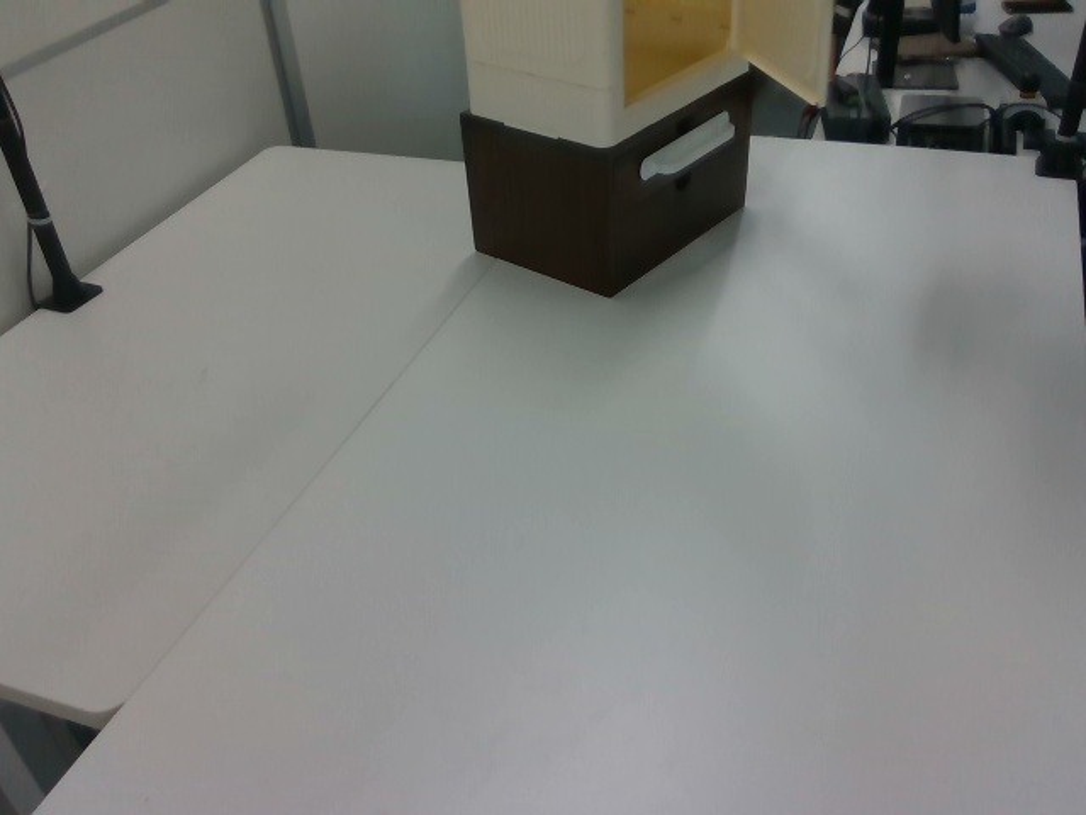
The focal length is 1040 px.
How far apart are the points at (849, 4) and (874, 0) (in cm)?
12.4
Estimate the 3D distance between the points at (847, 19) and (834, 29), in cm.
2.0
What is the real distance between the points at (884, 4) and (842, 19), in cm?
10.0
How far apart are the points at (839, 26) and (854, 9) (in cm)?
2.5
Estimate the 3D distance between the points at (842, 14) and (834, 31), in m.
0.03
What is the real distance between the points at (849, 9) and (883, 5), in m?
0.10
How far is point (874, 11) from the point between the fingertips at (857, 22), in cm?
4.4
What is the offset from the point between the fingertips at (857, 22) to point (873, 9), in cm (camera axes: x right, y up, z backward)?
2.6, 2.6, -2.5
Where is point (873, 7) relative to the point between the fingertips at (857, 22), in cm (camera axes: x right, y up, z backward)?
2.6, 2.7, -2.3
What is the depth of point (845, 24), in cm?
119.3
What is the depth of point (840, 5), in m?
1.18
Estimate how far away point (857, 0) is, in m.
1.17
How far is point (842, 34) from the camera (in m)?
1.21
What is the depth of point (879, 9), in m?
1.26
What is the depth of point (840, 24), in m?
1.20
